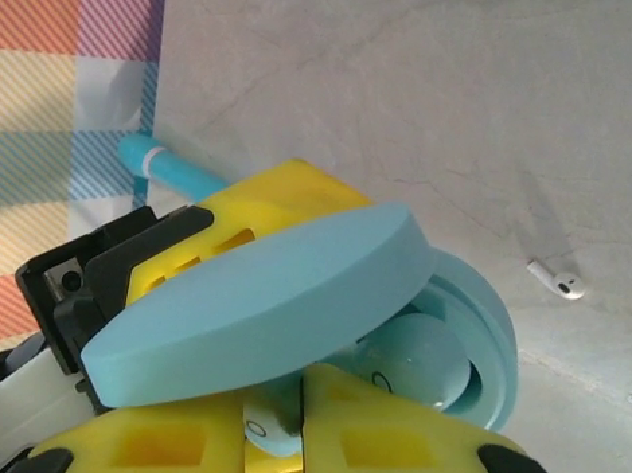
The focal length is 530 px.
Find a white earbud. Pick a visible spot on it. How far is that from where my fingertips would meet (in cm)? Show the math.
Where the fingertips would meet: pixel (273, 391), depth ≈ 9.3 cm
White earbud: pixel (565, 285), depth ≈ 28.6 cm
Forward = object depth - fingertip depth = 28.6 - 9.3 = 19.3 cm
Right of the fingertips ≈ 16.2 cm
Down from the fingertips ≈ 1.6 cm
Distance = √(forward² + right² + down²) = √(19.3² + 16.2² + 1.6²) = 25.2 cm
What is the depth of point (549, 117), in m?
0.296
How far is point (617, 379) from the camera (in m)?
0.280
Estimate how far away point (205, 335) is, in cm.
6.4
